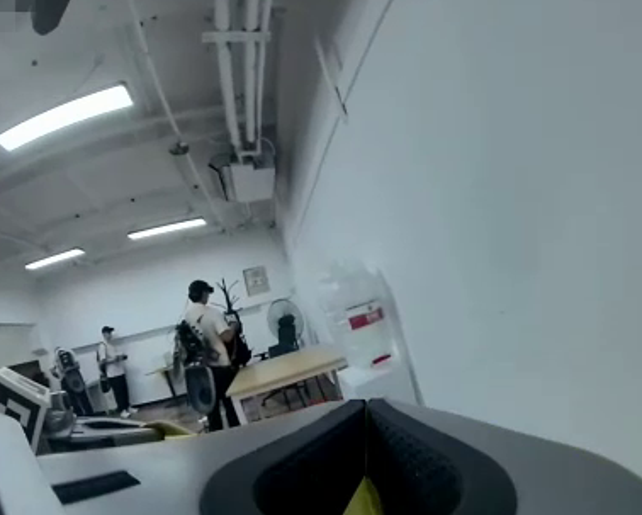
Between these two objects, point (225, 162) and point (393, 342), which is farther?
point (225, 162)

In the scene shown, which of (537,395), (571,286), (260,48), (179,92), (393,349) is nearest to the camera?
(571,286)

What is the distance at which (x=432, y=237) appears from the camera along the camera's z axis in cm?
76.7

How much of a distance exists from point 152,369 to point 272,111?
4738mm

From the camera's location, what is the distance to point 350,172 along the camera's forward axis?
132.8cm

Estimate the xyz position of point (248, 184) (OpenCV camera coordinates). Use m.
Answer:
(-0.892, -0.884, 3.129)

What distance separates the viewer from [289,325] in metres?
3.751

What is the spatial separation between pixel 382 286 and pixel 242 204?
3648 millimetres

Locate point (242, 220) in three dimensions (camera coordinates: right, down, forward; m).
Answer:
(-1.470, -0.690, 4.804)

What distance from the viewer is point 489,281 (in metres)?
0.558

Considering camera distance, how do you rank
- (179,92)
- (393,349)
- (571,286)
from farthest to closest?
(179,92) → (393,349) → (571,286)

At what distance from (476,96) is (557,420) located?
2.668 ft

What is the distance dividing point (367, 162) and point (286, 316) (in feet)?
10.555

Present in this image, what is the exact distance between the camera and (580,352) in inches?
12.90

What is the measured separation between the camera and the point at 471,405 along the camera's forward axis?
67.5cm

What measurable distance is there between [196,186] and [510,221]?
13.658ft

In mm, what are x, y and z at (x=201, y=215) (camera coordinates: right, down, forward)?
(-2036, -717, 4308)

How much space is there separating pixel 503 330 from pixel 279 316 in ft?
12.579

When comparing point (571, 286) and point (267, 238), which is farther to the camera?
point (267, 238)

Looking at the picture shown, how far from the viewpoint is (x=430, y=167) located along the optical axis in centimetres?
71.4

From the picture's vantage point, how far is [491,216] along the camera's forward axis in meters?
0.524

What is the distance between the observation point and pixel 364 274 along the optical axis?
117.7cm
